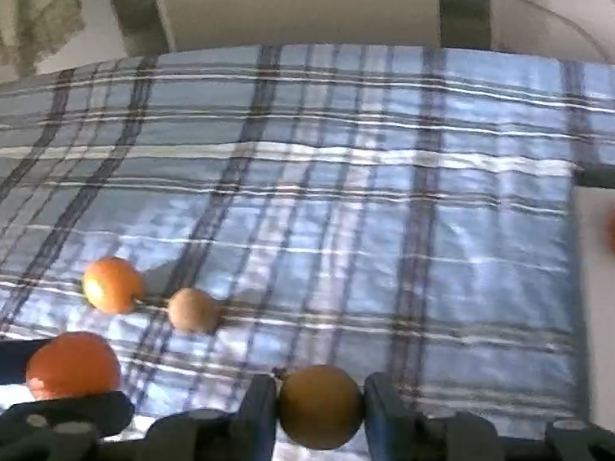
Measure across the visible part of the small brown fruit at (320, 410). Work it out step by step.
True span ~ 2.0 cm
Edges: (320, 365), (320, 450)
Apparent span = 450 - 365 = 85 px
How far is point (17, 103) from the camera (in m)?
0.516
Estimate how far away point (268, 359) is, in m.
0.287
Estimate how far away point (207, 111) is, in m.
0.461
